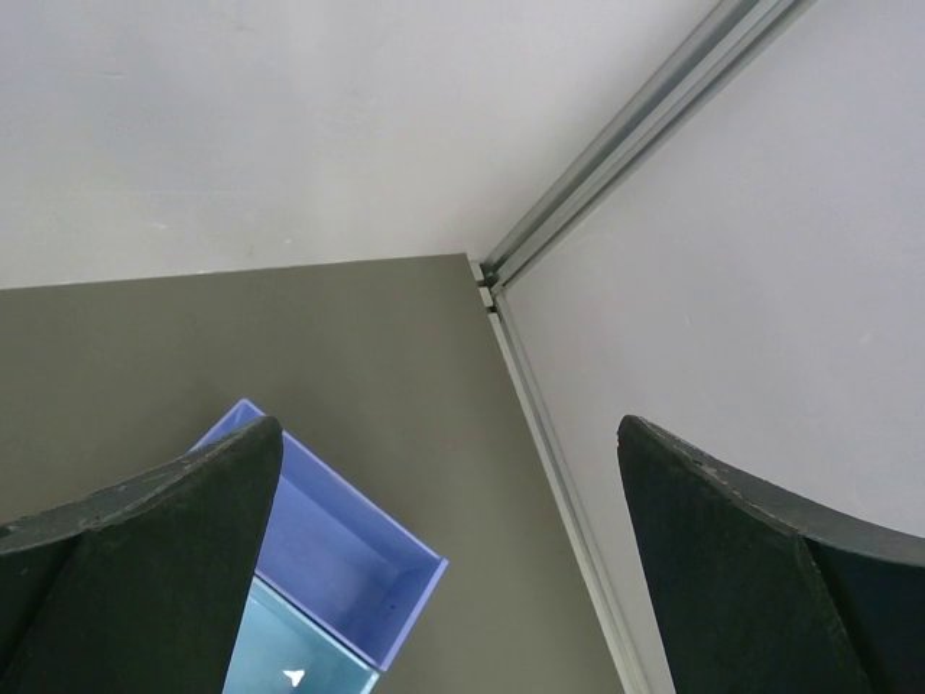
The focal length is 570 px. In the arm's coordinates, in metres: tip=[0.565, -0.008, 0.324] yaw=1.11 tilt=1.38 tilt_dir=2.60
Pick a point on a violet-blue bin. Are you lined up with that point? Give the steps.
Violet-blue bin: at (336, 555)
Spot straight below the gripper: (280, 566)
Gap right in the picture ≈ 0.038 m
Gap up in the picture ≈ 0.010 m
Picture right, in the arm's axes = (cos(yaw), sin(yaw)) = (cos(1.11), sin(1.11)) = (0.445, 0.896)
Picture up, in the arm's axes = (-sin(yaw), cos(yaw)) = (-0.896, 0.445)
Move = gap right * picture right + gap up * picture up = 0.038 * (0.445, 0.896) + 0.010 * (-0.896, 0.445) = (0.008, 0.038) m
Target = tip + move = (0.565, -0.008) + (0.008, 0.038) = (0.573, 0.030) m
Length of the move = sqrt(0.008^2 + 0.038^2) = 0.039 m
Lined up (within 0.02 m)? 0.039 >= 0.02, so no
